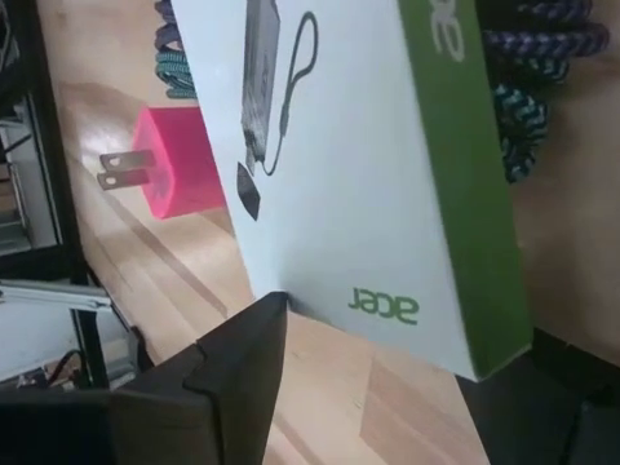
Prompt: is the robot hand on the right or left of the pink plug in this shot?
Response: Right.

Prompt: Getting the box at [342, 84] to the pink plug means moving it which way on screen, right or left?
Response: Left.

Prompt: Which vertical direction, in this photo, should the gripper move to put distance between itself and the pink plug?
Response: Down.

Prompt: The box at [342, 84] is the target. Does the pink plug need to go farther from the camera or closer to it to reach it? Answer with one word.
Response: Closer.

